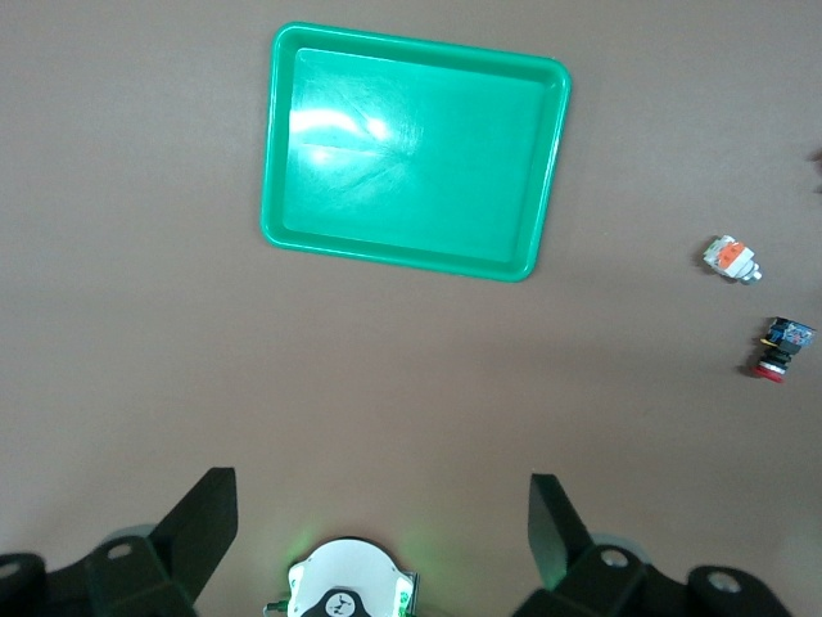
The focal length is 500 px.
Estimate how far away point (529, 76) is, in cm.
56.7
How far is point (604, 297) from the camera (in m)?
0.635
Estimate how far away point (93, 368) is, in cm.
68.7
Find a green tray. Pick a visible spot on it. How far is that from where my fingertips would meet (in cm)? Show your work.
Where the fingertips would meet: at (383, 502), depth ~ 16.4 cm
Green tray: at (412, 148), depth ~ 59.8 cm
Ahead = object depth - fingertip depth = 59.8 - 16.4 = 43.4 cm
Right of the fingertips ~ 0.8 cm
Down from the fingertips ~ -26.1 cm
Total distance = sqrt(ahead**2 + right**2 + down**2) = sqrt(43.4**2 + 0.8**2 + (-26.1)**2) = 50.6 cm
